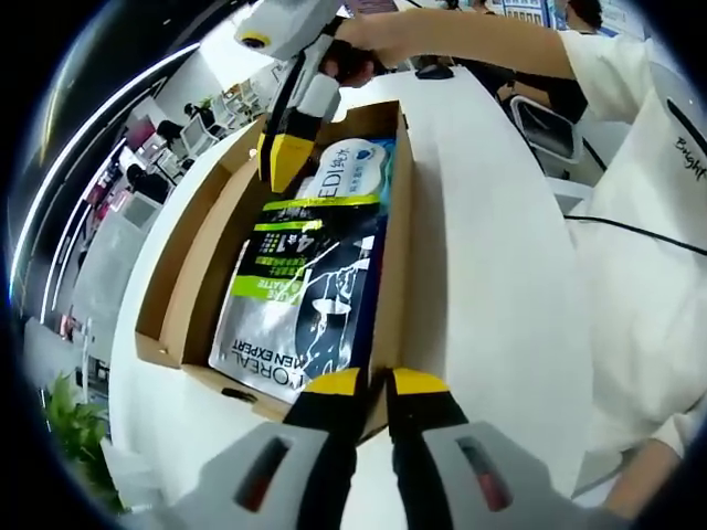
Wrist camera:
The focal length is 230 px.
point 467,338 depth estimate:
16.8 cm
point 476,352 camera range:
16.1 cm
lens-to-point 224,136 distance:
233.4 cm
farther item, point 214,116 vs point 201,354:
point 214,116
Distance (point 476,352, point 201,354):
22.2 cm
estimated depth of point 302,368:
12.8 cm
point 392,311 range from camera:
13.3 cm
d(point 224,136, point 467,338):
352.5 cm
